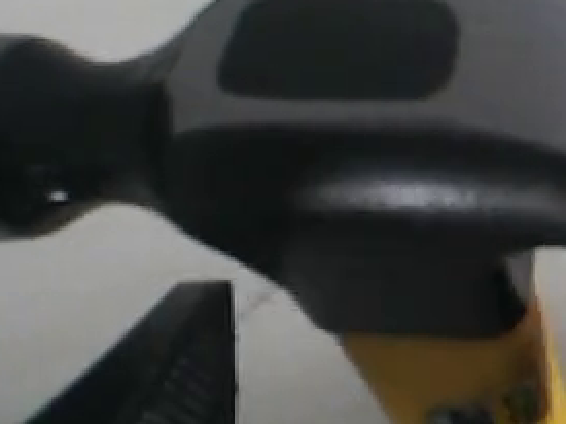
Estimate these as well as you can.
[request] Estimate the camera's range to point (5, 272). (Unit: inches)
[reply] 11.7 inches.
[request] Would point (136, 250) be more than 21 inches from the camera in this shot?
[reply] No.
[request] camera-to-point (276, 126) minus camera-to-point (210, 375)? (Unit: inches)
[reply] -0.9 inches.
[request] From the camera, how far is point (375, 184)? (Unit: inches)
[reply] 3.3 inches.
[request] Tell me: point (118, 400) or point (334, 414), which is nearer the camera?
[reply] Point (118, 400).
